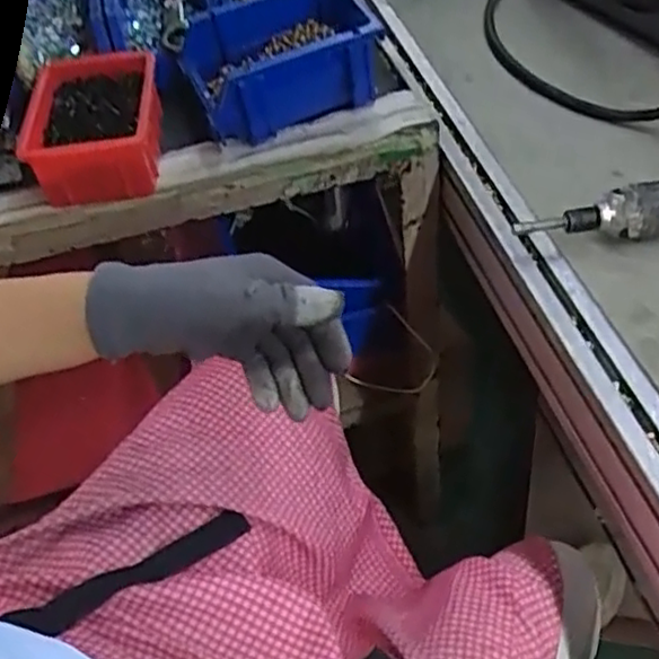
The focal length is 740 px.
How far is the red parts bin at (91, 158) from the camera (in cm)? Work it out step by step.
Endpoints: (88, 55), (88, 204)
Actual size ≈ 12.6 cm
Size in pixels = 204 - 55 = 149 px
Depth = focal length × actual size / size in pixels = 740 × 12.6 / 149 = 62.6 cm
